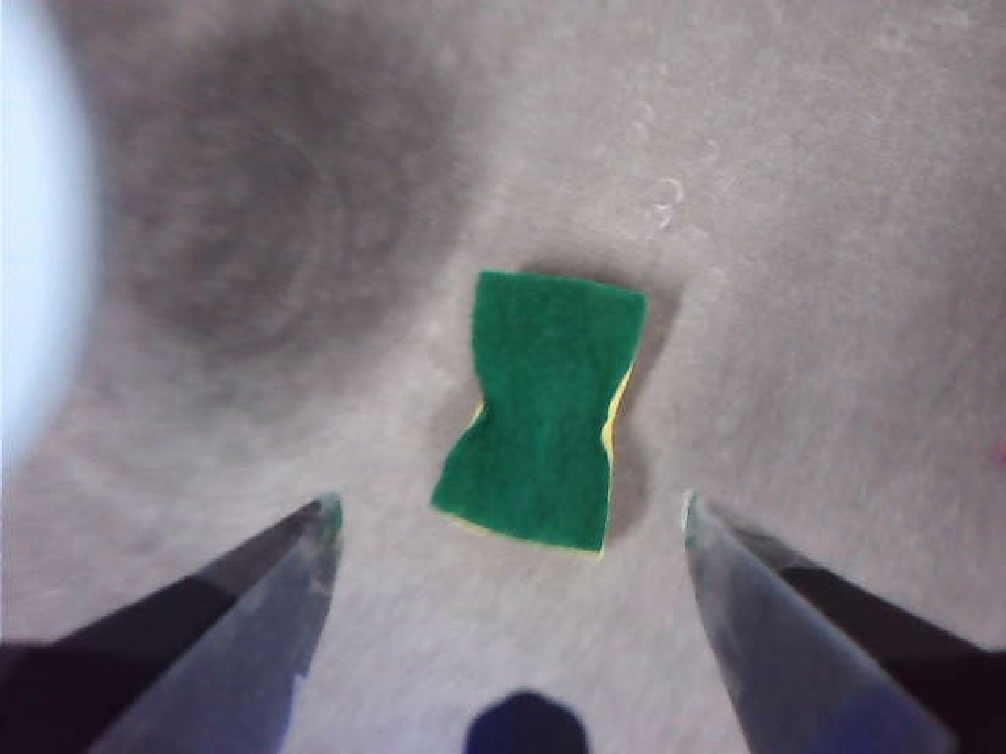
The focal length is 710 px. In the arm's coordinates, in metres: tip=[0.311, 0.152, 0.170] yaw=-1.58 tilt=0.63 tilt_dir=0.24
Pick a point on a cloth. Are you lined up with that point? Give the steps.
Cloth: at (543, 409)
Where the gripper would land, going straight down: (572, 528)
Offset right in the image ~ -0.010 m
Offset up in the image ~ 0.043 m
Image right, in the arm's axes = (cos(yaw), sin(yaw)) = (cos(-1.58), sin(-1.58)) = (-0.009, -1.000)
Image up, in the arm's axes = (-sin(yaw), cos(yaw)) = (1.000, -0.009)
Move = offset right * image right + offset up * image up = -0.010 * (-0.009, -1.000) + 0.043 * (1.000, -0.009) = (0.043, 0.010) m
New position = tip + move = (0.311, 0.152) + (0.043, 0.010) = (0.354, 0.162) m
Length of the move = sqrt(0.043**2 + 0.010**2) = 0.044 m
Lined up (within 0.02 m)? 0.044 >= 0.02, so no
